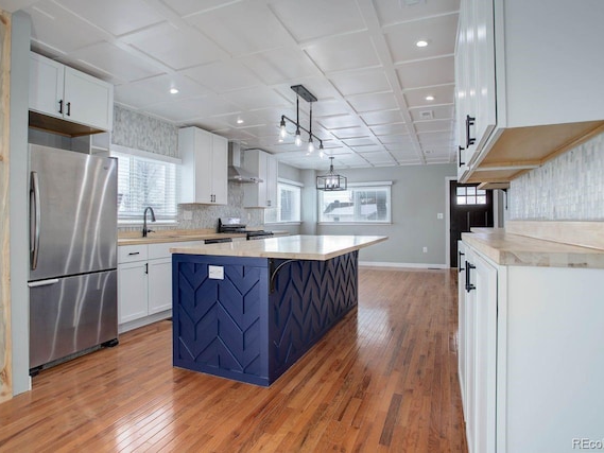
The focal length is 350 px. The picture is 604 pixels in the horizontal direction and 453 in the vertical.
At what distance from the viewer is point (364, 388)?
2237 millimetres

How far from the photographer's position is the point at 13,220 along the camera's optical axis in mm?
2184

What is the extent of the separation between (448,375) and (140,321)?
9.77 ft

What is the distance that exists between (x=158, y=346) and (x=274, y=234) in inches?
135

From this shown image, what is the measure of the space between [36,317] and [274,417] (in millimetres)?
1883

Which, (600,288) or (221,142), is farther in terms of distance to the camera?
(221,142)

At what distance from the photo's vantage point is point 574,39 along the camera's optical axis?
40.9 inches

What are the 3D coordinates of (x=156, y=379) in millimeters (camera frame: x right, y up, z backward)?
(-1006, -1056, -2388)

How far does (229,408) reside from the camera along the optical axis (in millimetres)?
1987

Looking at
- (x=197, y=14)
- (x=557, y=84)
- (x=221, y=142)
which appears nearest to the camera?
(x=557, y=84)

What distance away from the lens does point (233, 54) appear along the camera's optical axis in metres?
2.78

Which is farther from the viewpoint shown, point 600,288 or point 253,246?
point 253,246

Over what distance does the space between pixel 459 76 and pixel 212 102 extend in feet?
8.71

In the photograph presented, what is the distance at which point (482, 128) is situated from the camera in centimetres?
128

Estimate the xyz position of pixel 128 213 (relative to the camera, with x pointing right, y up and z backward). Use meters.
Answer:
(-2.07, 0.15, -4.12)

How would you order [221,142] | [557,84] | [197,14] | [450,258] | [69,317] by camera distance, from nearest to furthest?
[557,84] < [197,14] < [69,317] < [221,142] < [450,258]

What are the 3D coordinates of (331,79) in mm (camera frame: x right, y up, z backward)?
(276, 1377, -3230)

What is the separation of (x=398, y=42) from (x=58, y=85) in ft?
8.85

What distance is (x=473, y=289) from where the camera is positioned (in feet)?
4.47

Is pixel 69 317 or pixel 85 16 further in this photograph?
pixel 69 317

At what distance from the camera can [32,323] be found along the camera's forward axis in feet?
8.02

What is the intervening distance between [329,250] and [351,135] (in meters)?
3.37

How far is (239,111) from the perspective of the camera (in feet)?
13.7
